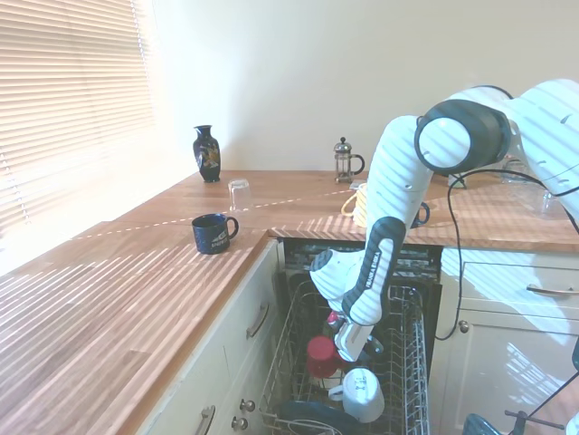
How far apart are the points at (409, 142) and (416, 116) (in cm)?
5.3
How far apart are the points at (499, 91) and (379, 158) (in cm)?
20.7
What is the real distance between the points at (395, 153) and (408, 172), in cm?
4.0
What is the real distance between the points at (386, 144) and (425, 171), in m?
0.08
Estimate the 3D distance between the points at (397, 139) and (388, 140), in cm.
2.0
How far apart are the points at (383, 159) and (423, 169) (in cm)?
7.2
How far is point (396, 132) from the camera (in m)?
0.61
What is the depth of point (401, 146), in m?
0.61
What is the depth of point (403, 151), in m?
0.61
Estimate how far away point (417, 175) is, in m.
0.63
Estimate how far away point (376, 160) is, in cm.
66.4
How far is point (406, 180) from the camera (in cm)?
63.1
